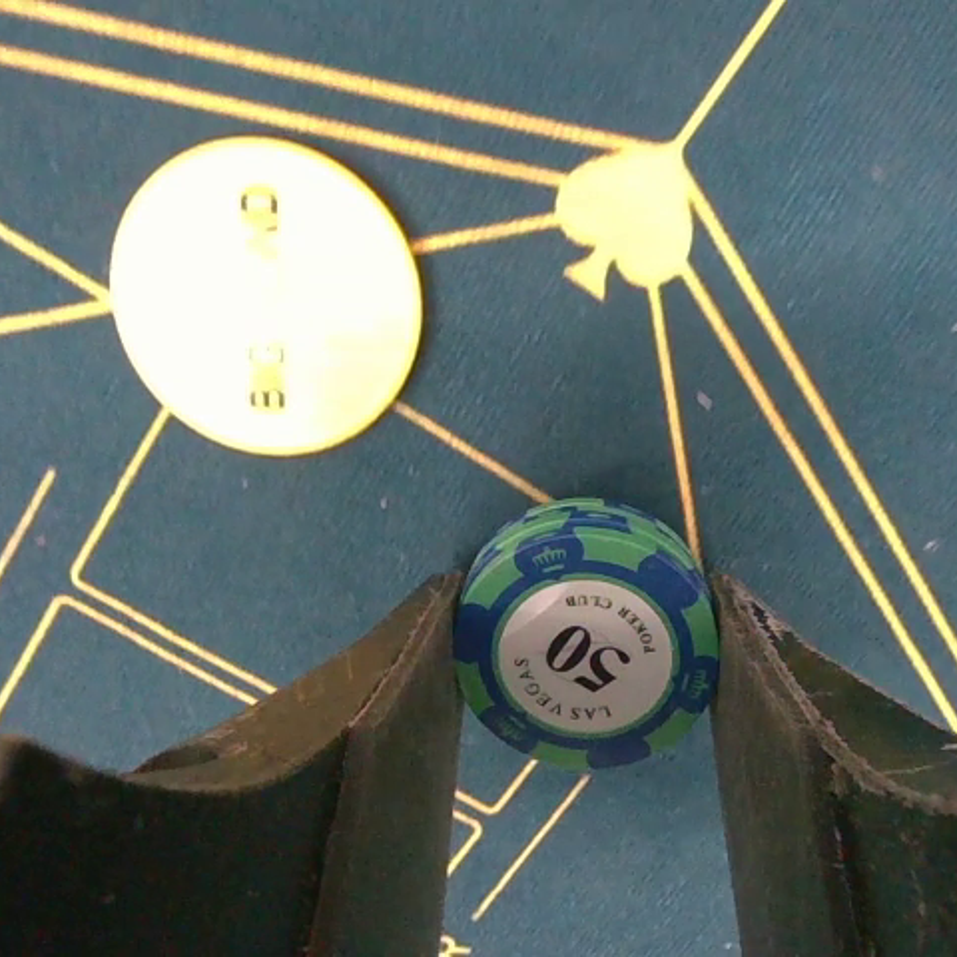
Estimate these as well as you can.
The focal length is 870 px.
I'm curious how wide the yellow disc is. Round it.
About 5 centimeters across.

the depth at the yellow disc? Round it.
The camera is 13 centimeters from the yellow disc.

